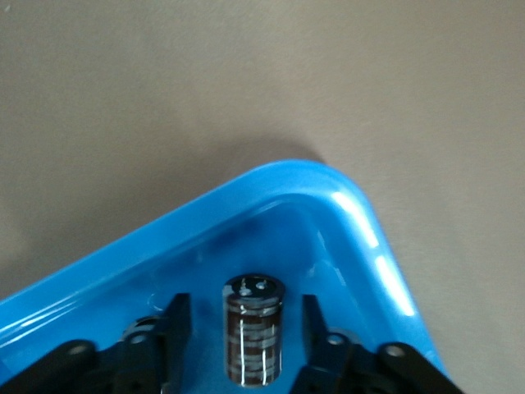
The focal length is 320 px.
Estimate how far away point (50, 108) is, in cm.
14.9
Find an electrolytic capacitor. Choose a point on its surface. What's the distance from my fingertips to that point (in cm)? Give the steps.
Where the fingertips would meet: pixel (245, 320), depth ≈ 16.4 cm
Electrolytic capacitor: pixel (253, 330), depth ≈ 13.5 cm
Ahead = object depth - fingertip depth = 13.5 - 16.4 = -2.9 cm
Right of the fingertips ≈ 0.5 cm
Down from the fingertips ≈ -0.7 cm
Total distance = sqrt(ahead^2 + right^2 + down^2) = sqrt((-2.9)^2 + 0.5^2 + (-0.7)^2) = 3.0 cm
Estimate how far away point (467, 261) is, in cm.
16.5
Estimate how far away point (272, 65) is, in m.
0.145
